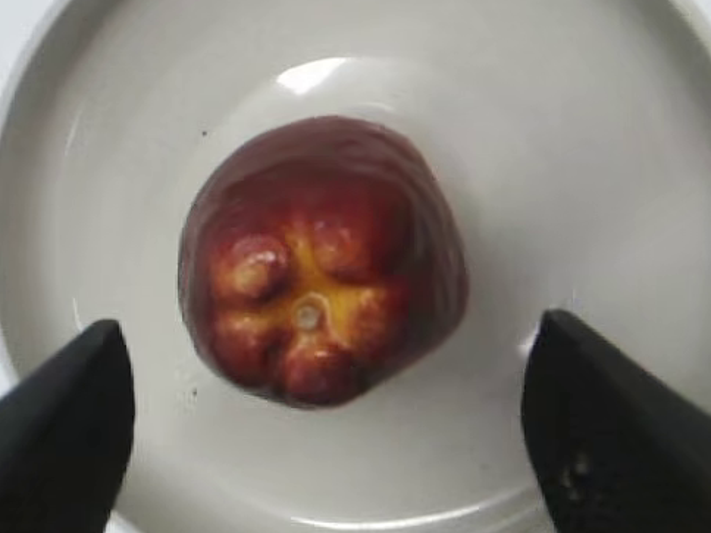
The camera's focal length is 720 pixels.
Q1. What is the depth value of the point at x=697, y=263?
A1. ~22.0 cm

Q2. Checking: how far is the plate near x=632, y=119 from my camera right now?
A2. ~20.6 cm

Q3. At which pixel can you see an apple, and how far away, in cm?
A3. x=320, y=259, 14.7 cm

